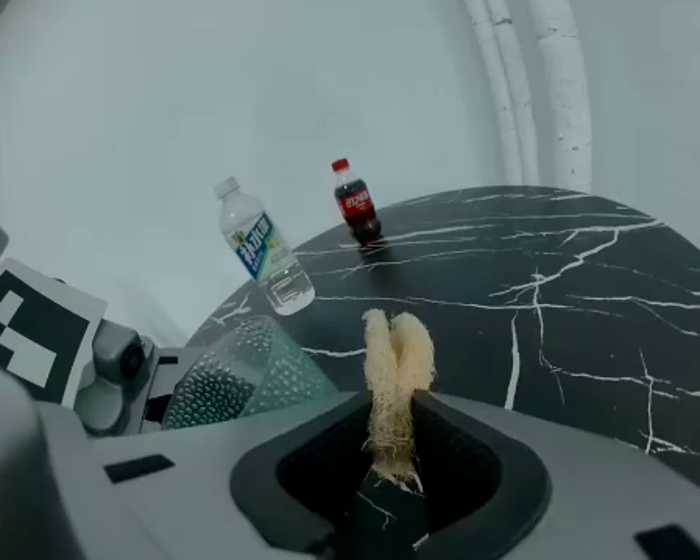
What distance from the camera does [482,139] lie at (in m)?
0.71

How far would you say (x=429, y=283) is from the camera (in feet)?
0.88

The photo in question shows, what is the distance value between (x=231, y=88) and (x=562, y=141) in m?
0.89

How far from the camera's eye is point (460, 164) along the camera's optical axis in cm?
75.4

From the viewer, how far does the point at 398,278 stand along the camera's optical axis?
30.4cm

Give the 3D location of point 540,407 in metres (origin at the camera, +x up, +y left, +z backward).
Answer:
(-0.083, -0.116, -0.108)

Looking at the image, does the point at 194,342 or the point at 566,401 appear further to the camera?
the point at 194,342

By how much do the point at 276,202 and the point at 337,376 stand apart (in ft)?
2.25

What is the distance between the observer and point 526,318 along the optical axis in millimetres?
165

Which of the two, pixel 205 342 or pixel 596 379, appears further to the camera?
pixel 205 342

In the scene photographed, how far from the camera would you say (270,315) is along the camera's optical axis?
14.50 inches

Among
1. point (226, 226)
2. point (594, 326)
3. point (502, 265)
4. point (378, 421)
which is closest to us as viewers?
point (378, 421)

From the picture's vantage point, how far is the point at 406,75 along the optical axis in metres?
0.61

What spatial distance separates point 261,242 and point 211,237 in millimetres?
622

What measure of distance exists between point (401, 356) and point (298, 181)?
0.74 metres

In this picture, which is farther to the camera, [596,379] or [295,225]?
[295,225]

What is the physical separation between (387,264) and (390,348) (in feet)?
0.79

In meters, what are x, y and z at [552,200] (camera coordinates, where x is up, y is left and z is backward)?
(0.140, -0.344, -0.303)

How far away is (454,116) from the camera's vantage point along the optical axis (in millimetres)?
677

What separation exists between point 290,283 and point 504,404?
0.28 m

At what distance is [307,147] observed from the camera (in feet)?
2.28

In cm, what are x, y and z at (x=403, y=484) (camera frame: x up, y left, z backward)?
(-12.3, -2.7, -11.3)

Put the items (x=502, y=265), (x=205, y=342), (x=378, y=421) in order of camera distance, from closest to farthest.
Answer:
(x=378, y=421) < (x=502, y=265) < (x=205, y=342)
